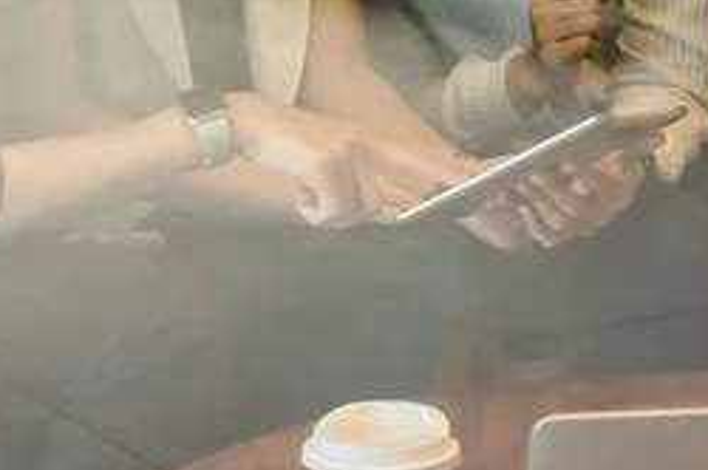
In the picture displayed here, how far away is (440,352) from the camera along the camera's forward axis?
1.75 m

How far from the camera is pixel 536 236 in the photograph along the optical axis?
174 centimetres

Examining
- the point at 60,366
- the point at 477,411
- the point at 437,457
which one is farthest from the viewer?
the point at 60,366

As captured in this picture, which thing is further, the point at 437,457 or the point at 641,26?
the point at 641,26

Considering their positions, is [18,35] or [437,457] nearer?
[437,457]

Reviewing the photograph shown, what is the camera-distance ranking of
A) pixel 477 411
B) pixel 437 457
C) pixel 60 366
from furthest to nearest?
pixel 60 366 > pixel 477 411 > pixel 437 457

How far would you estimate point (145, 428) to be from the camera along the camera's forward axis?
1.67 metres

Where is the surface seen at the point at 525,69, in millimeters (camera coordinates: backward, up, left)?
(-1699, 129, -133)

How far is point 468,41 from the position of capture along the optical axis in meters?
1.67

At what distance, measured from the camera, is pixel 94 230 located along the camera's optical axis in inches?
58.6

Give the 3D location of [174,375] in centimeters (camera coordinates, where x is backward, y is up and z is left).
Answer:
(-164, -10, 13)

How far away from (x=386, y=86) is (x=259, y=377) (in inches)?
9.5

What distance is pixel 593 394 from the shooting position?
4.38 feet

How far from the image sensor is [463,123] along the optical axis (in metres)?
1.65

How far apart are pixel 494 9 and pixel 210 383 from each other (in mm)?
358

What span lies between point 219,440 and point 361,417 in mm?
661

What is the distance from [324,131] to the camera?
1.58m

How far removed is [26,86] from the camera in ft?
4.66

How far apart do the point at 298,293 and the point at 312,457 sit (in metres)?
0.64

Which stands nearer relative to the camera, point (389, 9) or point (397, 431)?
point (397, 431)

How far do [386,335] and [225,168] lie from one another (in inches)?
10.0

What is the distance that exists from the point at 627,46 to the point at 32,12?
0.54m

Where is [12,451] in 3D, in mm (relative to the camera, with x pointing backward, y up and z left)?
(-1645, -159, 252)
